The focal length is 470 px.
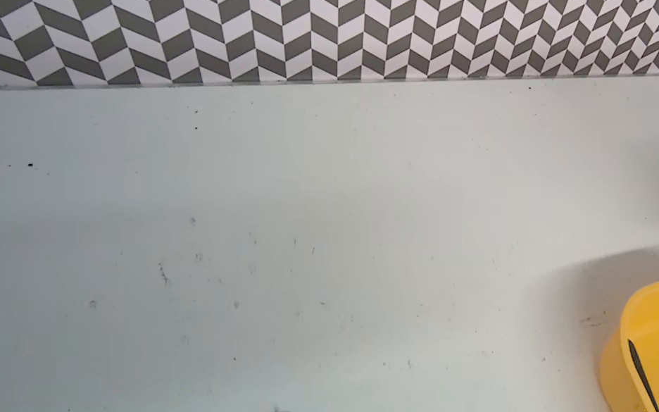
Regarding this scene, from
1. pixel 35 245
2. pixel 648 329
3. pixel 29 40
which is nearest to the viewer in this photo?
pixel 648 329

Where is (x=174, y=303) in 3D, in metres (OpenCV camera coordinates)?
(-0.100, 0.063, 0.393)

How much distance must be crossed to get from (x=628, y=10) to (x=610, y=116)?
125 millimetres

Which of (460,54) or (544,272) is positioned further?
(460,54)

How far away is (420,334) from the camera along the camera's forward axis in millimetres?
370

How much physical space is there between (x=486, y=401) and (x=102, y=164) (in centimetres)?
35.2

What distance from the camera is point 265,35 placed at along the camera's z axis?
486 millimetres

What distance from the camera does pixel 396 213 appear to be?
429 mm

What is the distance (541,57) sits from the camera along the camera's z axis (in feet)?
1.74

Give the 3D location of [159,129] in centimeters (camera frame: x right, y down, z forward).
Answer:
(-13.9, -6.5, 47.8)

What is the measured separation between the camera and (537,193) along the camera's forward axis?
442 mm

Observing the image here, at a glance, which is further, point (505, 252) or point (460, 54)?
point (460, 54)

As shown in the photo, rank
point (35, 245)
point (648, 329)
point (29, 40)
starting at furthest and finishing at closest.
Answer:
point (29, 40) > point (35, 245) > point (648, 329)

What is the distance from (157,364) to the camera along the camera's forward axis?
371 mm

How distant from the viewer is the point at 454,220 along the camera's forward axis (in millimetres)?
426

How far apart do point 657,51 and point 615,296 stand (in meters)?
0.37

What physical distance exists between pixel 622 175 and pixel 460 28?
236 mm

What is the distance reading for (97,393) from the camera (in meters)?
0.36

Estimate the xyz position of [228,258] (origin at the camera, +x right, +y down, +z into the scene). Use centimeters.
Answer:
(-7.0, 3.6, 41.2)

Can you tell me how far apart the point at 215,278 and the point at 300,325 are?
0.07m

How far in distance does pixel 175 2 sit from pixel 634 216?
47.0cm

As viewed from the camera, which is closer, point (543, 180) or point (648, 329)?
point (648, 329)

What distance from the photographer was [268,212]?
433 mm
